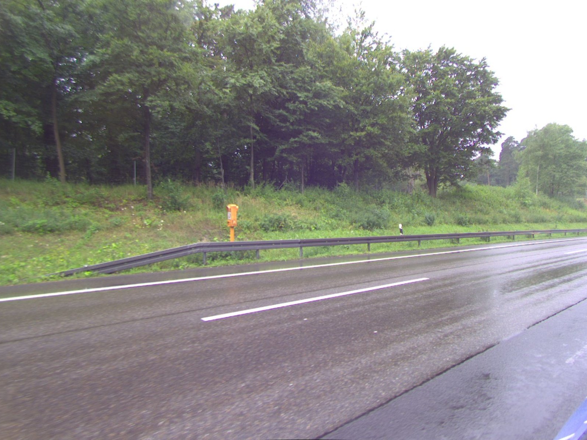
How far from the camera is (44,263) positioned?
10.1 m

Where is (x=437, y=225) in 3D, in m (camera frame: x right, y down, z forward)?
(9.83, 0.35, 24.45)

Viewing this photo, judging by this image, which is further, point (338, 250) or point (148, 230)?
point (338, 250)

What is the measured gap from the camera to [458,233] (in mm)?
21280

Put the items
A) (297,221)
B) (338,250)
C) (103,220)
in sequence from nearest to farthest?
1. (103,220)
2. (338,250)
3. (297,221)

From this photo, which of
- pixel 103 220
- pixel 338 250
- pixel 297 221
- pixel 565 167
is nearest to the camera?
pixel 103 220

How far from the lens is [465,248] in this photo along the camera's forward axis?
1824 cm

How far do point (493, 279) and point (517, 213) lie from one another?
100 ft

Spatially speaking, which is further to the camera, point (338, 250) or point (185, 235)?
point (338, 250)

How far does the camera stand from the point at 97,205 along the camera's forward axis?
49.3ft

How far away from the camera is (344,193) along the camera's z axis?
24187 mm

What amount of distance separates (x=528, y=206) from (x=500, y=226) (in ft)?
48.9

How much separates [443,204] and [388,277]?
2382 centimetres

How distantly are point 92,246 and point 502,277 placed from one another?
39.3ft

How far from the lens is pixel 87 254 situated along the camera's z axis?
11.3 meters

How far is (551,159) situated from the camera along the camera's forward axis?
173 feet

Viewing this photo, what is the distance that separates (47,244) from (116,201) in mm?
4714

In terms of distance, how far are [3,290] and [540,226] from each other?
128ft

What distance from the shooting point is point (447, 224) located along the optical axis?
2489 centimetres

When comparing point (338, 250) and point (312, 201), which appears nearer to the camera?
point (338, 250)

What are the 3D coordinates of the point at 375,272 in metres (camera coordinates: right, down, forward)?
(2.25, 1.40, 9.93)

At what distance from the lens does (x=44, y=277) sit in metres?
9.31

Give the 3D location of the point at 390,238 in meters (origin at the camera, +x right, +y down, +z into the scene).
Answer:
(4.74, 0.87, 17.64)
